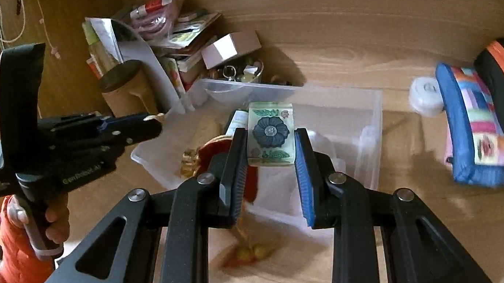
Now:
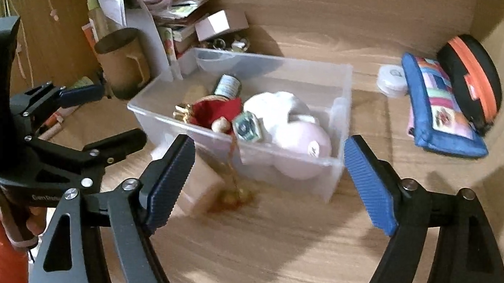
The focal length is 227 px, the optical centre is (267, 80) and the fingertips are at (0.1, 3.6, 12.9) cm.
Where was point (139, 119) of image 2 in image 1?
[145, 167]
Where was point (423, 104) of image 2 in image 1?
[463, 131]
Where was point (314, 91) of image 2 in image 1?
[339, 119]
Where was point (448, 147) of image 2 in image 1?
[490, 180]
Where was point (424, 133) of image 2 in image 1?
[464, 169]
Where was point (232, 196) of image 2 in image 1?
[248, 253]
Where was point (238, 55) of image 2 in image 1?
[249, 86]
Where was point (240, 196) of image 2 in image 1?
[257, 252]
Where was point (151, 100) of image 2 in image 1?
[158, 144]
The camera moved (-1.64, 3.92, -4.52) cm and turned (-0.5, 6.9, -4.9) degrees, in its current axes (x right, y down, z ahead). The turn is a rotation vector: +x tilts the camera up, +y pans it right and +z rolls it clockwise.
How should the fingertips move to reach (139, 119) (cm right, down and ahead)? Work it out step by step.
Same point in image 1: (145, 167)
Lens distortion: too large to triangulate
Estimated depth ≈ 25.4 cm
Right of the camera ≈ -16.5 cm
Down from the camera ≈ 5.0 cm
Offset = (right, down, depth) − fingertips = (-16.5, 5.0, 25.4) − (0.1, 3.6, 12.9) = (-16.6, 1.4, 12.5) cm
Between the fingers? no
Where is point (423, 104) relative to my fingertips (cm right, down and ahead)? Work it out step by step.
Same point in image 1: (463, 131)
Lens distortion: too large to triangulate
Estimated depth ≈ 23.9 cm
Right of the camera ≈ 20.0 cm
Down from the camera ≈ 3.1 cm
Offset = (right, down, depth) − fingertips = (20.0, 3.1, 23.9) − (0.1, 3.6, 12.9) = (19.9, -0.5, 11.0) cm
Between the fingers? no
